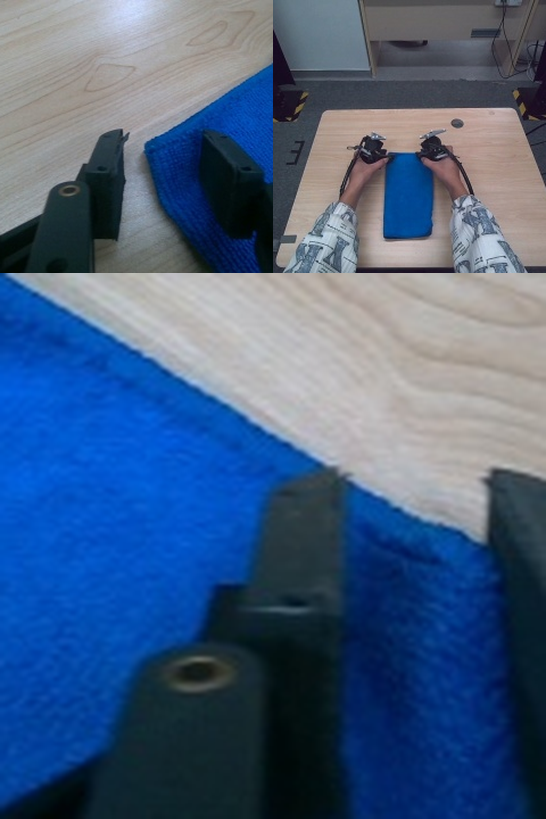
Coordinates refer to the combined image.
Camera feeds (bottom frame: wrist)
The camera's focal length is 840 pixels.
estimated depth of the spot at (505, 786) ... 8.1 cm.
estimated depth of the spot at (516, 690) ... 8.1 cm.
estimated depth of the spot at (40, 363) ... 11.8 cm.
